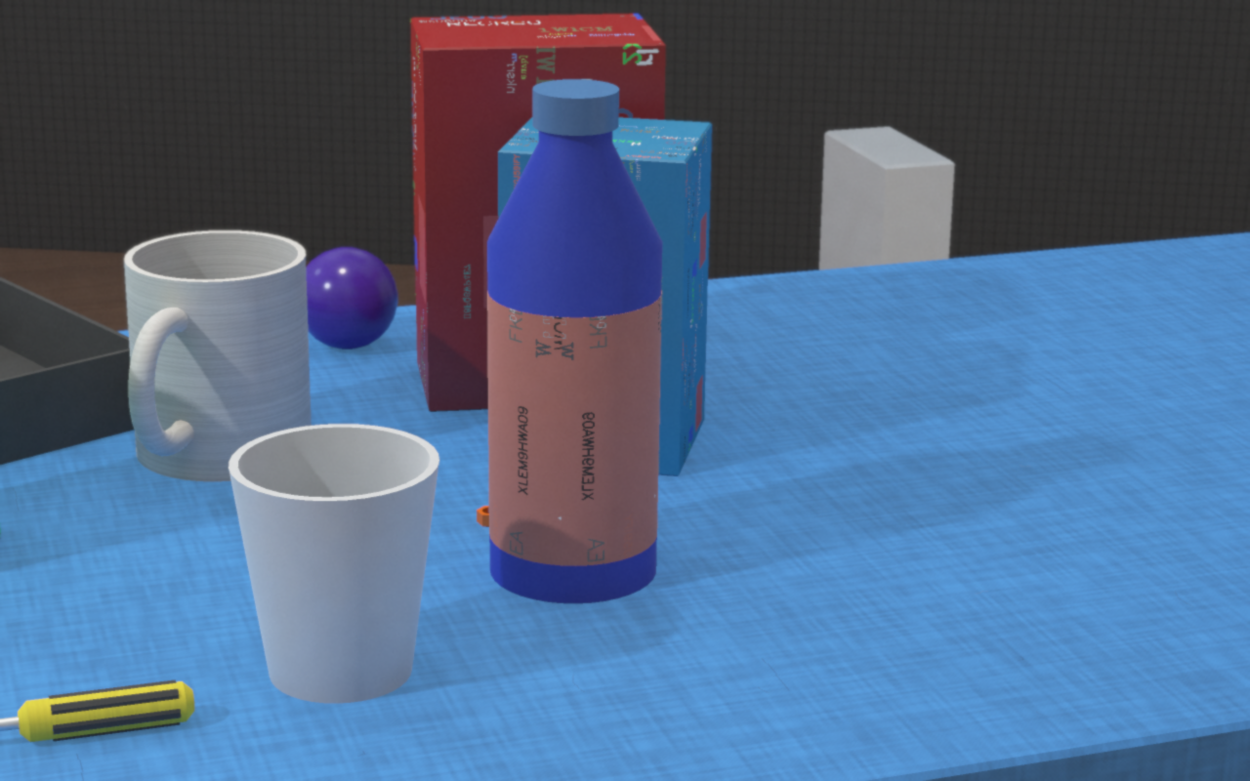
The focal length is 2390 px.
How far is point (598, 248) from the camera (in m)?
0.821
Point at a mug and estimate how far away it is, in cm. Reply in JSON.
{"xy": [215, 348], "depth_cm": 94.9}
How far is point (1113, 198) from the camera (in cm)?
432.5
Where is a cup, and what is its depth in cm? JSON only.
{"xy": [336, 554], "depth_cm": 76.1}
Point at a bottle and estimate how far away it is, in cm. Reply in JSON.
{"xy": [574, 362], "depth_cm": 83.1}
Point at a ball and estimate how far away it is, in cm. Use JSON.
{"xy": [349, 298], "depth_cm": 109.7}
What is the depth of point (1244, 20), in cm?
419.4
